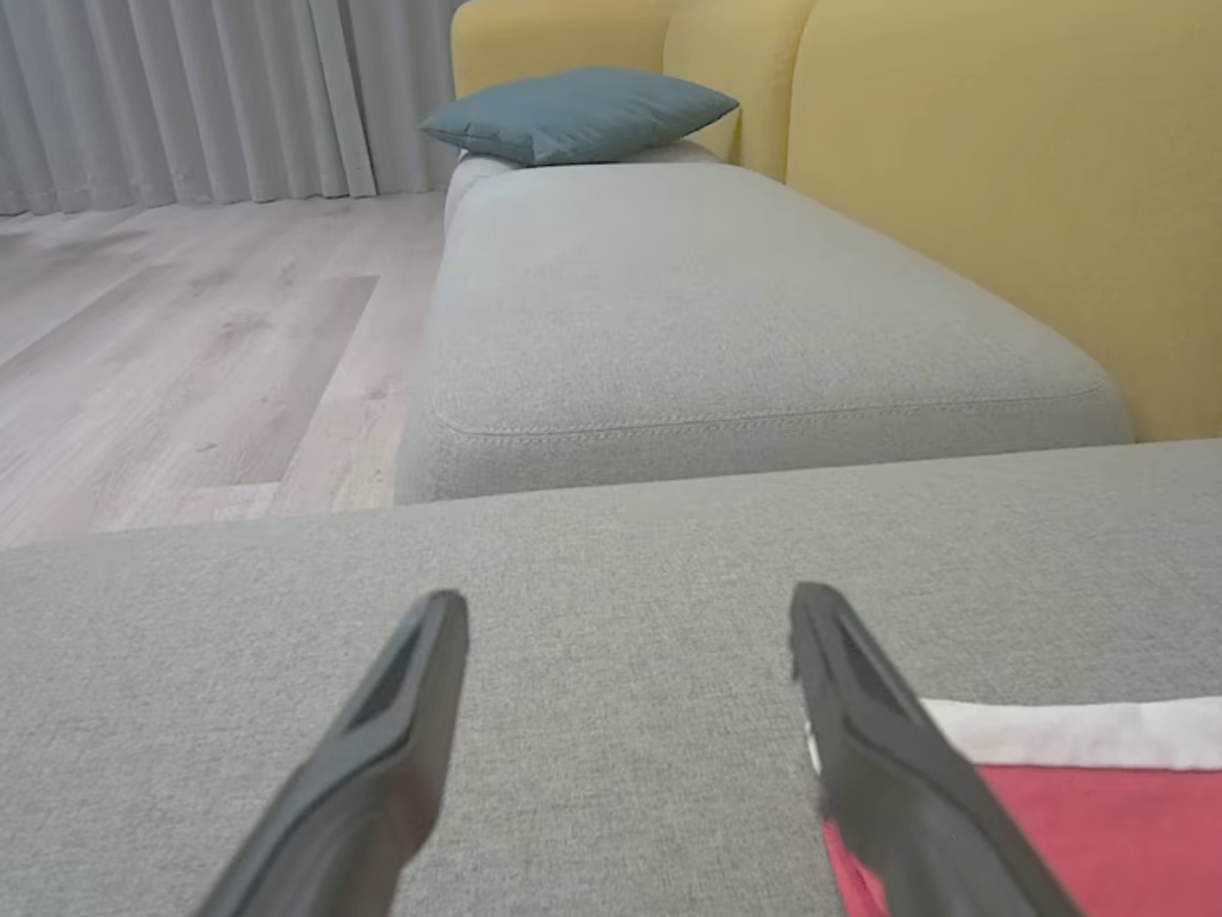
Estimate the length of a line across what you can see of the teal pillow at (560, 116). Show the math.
Physical span ~ 66.2 cm
Endpoints: (420, 127), (736, 104)
Span in the image = sqrt((736 - 420)**2 + (127 - 104)**2) = 317 px
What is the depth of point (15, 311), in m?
2.05
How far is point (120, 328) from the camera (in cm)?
190.9
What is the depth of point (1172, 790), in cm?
21.0
